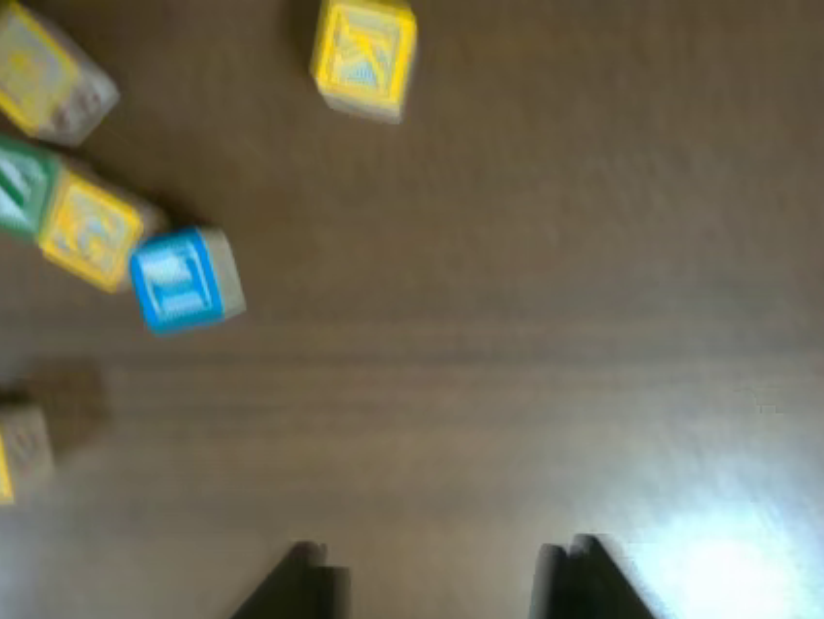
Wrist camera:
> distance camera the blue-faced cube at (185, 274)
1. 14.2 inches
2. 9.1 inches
2.
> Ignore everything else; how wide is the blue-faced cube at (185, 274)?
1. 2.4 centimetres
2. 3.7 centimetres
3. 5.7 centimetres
2.
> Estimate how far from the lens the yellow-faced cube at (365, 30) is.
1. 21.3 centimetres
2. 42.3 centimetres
1.
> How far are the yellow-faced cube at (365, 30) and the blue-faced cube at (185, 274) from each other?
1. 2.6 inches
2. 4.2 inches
2.
